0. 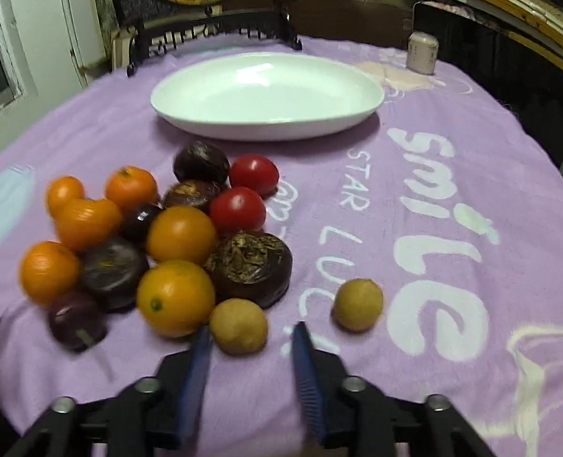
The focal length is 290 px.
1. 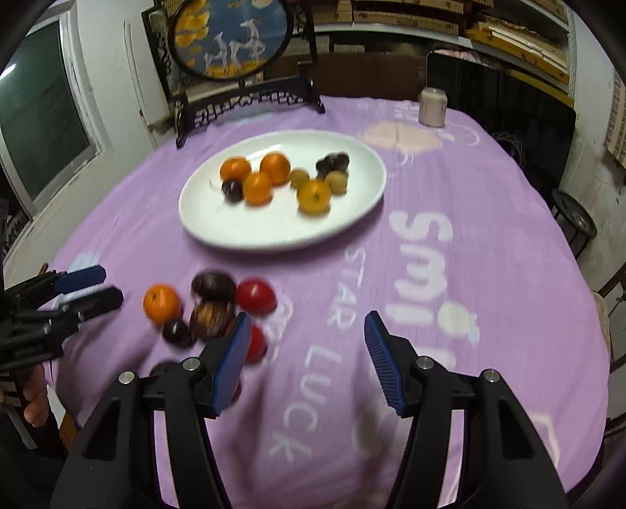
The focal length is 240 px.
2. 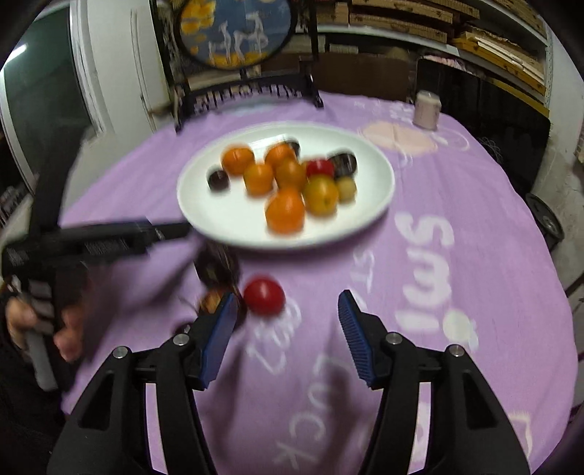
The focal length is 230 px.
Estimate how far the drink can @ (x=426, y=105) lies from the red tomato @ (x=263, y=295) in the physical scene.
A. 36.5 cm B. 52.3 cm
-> B. 52.3 cm
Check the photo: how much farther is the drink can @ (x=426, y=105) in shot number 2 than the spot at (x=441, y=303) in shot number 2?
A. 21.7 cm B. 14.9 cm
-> A. 21.7 cm
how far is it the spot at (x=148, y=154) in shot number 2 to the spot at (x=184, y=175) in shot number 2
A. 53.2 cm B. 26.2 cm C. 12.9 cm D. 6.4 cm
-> B. 26.2 cm
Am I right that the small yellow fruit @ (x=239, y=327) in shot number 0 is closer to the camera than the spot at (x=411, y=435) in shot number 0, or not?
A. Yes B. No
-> B. No
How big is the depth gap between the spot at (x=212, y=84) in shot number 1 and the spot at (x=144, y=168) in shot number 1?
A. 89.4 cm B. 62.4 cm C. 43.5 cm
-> B. 62.4 cm
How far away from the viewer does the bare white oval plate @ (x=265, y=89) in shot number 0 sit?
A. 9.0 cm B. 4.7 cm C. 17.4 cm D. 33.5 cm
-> D. 33.5 cm
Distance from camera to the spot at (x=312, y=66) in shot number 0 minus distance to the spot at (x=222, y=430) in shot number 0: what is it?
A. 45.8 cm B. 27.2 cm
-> B. 27.2 cm
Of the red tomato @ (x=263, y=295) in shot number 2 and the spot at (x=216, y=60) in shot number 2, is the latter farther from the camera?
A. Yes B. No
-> A. Yes
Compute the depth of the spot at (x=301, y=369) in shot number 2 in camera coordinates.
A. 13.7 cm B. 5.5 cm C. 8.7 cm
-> A. 13.7 cm
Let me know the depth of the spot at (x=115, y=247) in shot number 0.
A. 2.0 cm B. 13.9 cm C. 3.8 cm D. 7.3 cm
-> B. 13.9 cm
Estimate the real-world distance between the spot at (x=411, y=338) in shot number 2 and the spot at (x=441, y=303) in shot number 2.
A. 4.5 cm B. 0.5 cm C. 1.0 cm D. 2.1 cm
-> A. 4.5 cm
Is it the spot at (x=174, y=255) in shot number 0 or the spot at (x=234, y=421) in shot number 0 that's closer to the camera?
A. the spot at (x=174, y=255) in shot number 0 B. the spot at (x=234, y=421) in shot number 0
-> B. the spot at (x=234, y=421) in shot number 0
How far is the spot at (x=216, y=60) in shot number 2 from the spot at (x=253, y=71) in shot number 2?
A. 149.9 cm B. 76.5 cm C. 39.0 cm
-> B. 76.5 cm
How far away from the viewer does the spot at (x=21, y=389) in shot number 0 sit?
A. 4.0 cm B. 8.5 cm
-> B. 8.5 cm
